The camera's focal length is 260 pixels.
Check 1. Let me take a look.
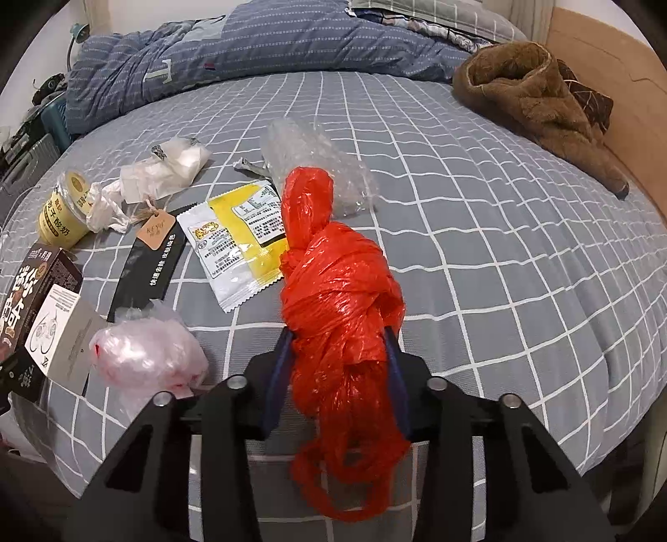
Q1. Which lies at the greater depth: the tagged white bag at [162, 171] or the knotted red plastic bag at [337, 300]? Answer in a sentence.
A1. Between the tagged white bag at [162, 171] and the knotted red plastic bag at [337, 300], the object deeper in the scene is the tagged white bag.

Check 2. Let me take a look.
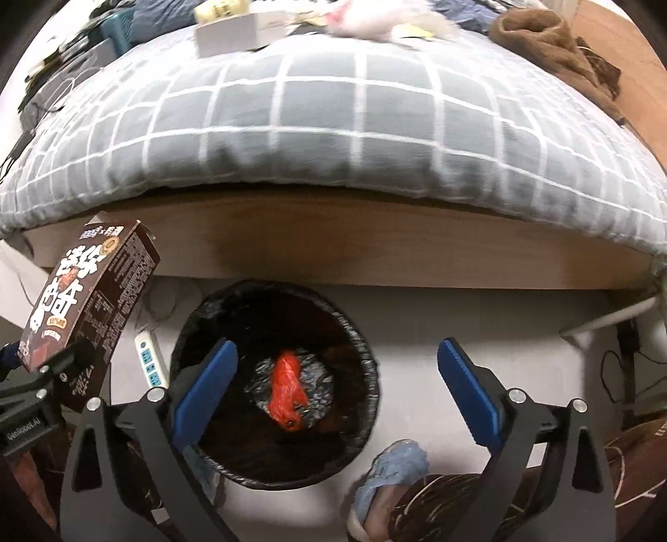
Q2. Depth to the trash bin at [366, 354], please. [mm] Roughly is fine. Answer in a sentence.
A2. The trash bin at [366, 354] appears at a camera distance of 305 mm.

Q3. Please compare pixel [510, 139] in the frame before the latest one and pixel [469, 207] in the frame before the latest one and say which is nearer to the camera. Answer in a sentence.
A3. Looking at pixel [510, 139] in the frame before the latest one and pixel [469, 207] in the frame before the latest one, the camera sits closer to pixel [469, 207] in the frame before the latest one.

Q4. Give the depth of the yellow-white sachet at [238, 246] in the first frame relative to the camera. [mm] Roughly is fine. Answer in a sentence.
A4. The camera's distance to the yellow-white sachet at [238, 246] in the first frame comes out to 165 mm.

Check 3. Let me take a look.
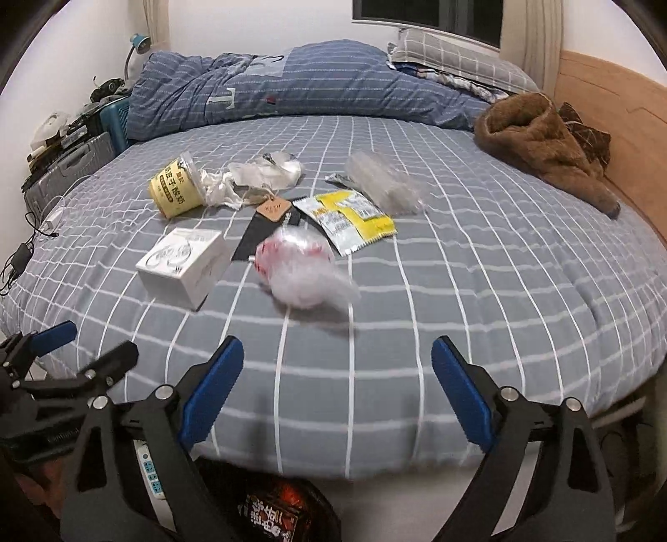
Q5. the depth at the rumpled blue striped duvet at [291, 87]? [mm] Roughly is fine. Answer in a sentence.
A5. From the lens, the rumpled blue striped duvet at [291, 87] is about 705 mm away.

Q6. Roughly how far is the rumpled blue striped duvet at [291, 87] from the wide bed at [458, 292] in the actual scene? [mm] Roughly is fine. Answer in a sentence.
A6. The rumpled blue striped duvet at [291, 87] and the wide bed at [458, 292] are 857 mm apart.

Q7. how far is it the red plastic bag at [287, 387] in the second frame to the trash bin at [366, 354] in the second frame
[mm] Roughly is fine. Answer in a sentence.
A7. The vector from the red plastic bag at [287, 387] in the second frame to the trash bin at [366, 354] in the second frame has a length of 175 mm.

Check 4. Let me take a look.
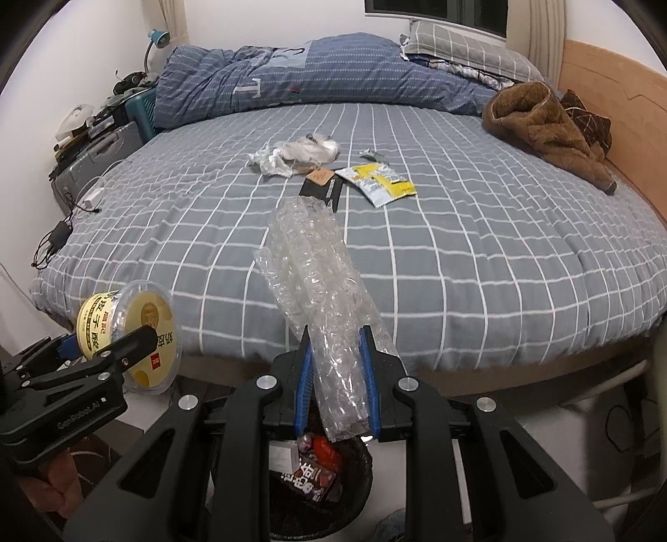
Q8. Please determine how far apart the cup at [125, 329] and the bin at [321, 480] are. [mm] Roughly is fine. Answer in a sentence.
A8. The cup at [125, 329] and the bin at [321, 480] sit about 554 mm from each other.

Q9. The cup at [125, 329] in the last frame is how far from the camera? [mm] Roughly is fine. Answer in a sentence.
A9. The cup at [125, 329] in the last frame is at a depth of 120 mm.

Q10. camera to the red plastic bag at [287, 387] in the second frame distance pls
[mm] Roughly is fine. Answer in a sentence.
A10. The red plastic bag at [287, 387] in the second frame has a depth from the camera of 394 mm.

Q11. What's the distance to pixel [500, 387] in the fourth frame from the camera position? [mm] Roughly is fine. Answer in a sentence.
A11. Along the camera's viewing axis, pixel [500, 387] in the fourth frame is 377 mm out.

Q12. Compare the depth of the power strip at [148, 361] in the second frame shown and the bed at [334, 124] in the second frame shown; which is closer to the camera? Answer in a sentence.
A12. Comparing the power strip at [148, 361] in the second frame shown and the bed at [334, 124] in the second frame shown, the smaller distance from the camera belongs to the bed.

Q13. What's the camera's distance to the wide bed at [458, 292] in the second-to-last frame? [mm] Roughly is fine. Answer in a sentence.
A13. The z-distance from the camera to the wide bed at [458, 292] in the second-to-last frame is 221 mm.

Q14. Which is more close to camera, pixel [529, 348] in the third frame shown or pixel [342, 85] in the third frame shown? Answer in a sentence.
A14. Comparing pixel [529, 348] in the third frame shown with pixel [342, 85] in the third frame shown, the nearer to the camera is pixel [529, 348] in the third frame shown.

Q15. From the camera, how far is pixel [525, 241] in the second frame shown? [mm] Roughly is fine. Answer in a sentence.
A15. The depth at pixel [525, 241] in the second frame shown is 231 mm.

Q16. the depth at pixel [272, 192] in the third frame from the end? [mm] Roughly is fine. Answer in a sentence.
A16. Pixel [272, 192] in the third frame from the end sits 195 mm from the camera.

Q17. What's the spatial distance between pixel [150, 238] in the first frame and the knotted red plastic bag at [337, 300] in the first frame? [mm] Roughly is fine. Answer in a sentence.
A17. The 3D distance between pixel [150, 238] in the first frame and the knotted red plastic bag at [337, 300] in the first frame comes to 188 mm.

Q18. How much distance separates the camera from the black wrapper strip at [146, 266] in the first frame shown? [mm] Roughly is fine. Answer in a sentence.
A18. The distance from the camera to the black wrapper strip at [146, 266] in the first frame shown is 169 mm.

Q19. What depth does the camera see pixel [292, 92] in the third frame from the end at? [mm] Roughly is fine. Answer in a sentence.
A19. From the look of it, pixel [292, 92] in the third frame from the end is 126 mm from the camera.

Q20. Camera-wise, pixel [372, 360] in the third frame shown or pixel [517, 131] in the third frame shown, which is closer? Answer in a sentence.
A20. Pixel [372, 360] in the third frame shown and pixel [517, 131] in the third frame shown differ in depth, and the closer of them is pixel [372, 360] in the third frame shown.

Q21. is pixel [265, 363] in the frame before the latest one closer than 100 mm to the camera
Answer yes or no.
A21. no

